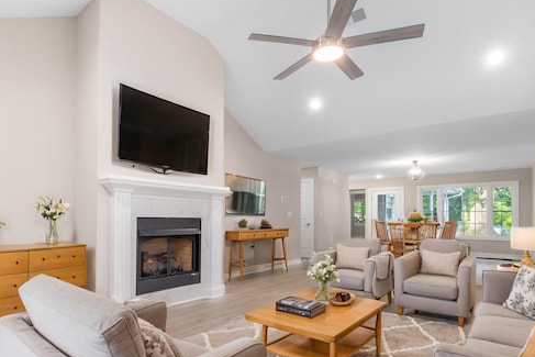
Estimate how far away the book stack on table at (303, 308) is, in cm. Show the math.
Endpoints: (275, 301), (324, 311)
Physical size ≈ 36.2 cm
Size in pixels = √((324 - 275)² + (311 - 301)²) = 50 px
Focal length ≈ 340 px
Distance from the camera = focal length · physical size / size in pixels = 340 · 36.2 / 50 = 246.2 cm
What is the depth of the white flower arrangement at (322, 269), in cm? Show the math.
Endpoints: (307, 270), (338, 270)
Physical size ≈ 25.4 cm
Size in pixels = 338 - 307 = 31 px
Distance from the camera = focal length · physical size / size in pixels = 340 · 25.4 / 31 = 278.6 cm
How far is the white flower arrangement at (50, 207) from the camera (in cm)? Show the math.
Endpoints: (36, 208), (69, 208)
Physical size ≈ 33.7 cm
Size in pixels = 69 - 36 = 33 px
Distance from the camera = focal length · physical size / size in pixels = 340 · 33.7 / 33 = 347.2 cm
